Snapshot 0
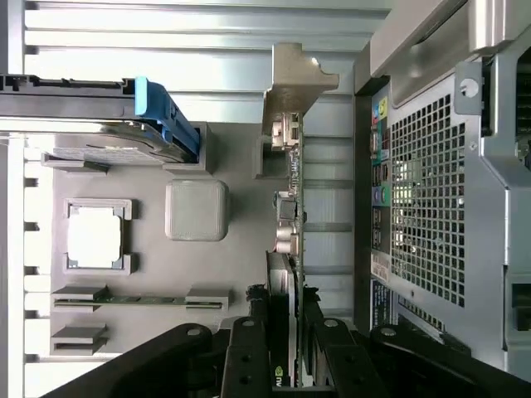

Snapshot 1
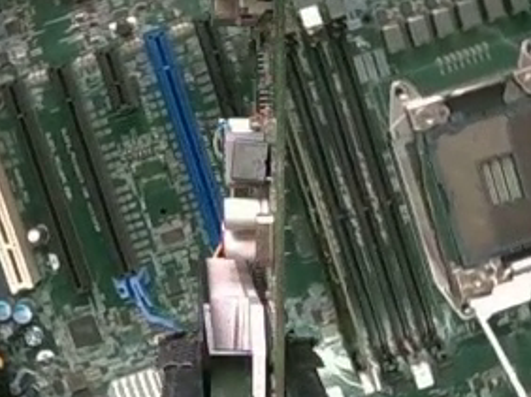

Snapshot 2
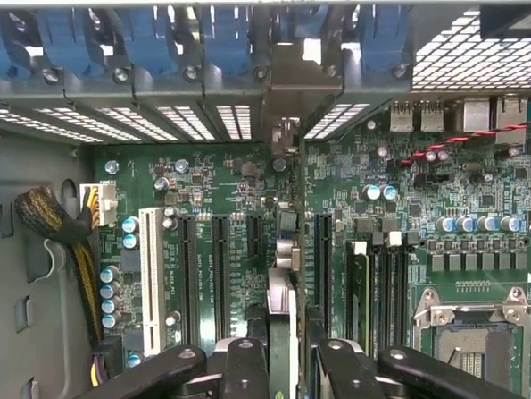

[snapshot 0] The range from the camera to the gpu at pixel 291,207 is 14.6 centimetres.
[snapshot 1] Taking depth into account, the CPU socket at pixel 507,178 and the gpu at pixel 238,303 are 20.1 centimetres apart.
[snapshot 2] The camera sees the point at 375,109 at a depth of 13.1 centimetres.
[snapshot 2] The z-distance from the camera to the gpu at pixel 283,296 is 13.7 centimetres.
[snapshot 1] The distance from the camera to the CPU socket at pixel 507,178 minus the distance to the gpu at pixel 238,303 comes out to 17.0 centimetres.
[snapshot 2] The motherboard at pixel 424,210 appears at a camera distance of 21.5 centimetres.
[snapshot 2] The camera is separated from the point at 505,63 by 13.7 centimetres.
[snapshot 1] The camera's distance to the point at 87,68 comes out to 29.2 centimetres.
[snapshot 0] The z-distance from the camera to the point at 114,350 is 28.8 centimetres.
